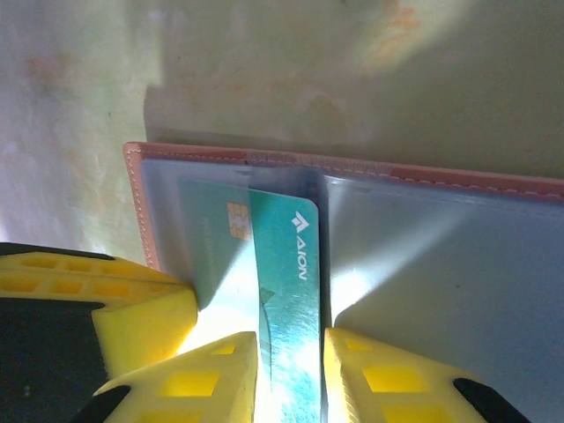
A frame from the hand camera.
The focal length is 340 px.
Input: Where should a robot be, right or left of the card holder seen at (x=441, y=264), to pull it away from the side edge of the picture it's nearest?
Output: Left
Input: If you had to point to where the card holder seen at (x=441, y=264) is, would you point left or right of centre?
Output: Right
